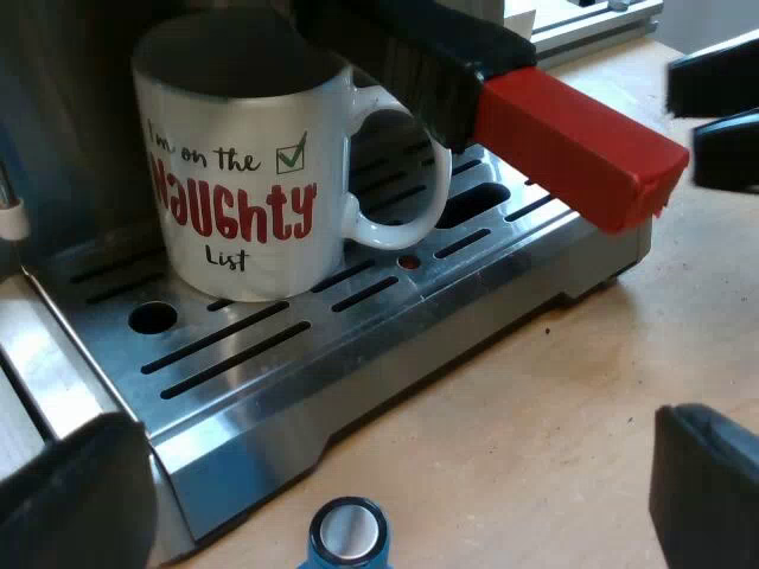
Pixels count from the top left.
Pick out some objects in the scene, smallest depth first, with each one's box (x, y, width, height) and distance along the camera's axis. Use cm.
1. blue cylindrical object: [299, 497, 92, 72], 21.9 cm
2. white mug: [132, 8, 319, 293], 25.0 cm
3. silver espresso machine: [0, 0, 663, 564], 26.9 cm

